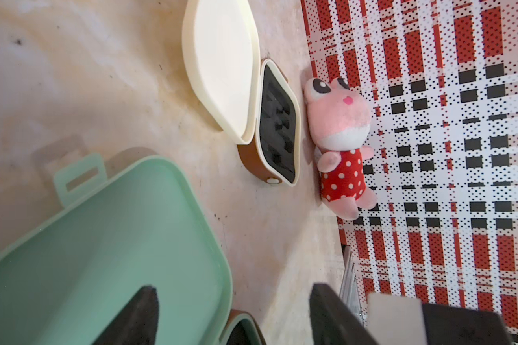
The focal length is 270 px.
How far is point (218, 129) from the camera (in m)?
0.204
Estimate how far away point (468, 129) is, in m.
0.452
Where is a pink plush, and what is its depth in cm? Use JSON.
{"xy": [338, 107], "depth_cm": 37.6}
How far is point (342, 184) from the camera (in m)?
0.395
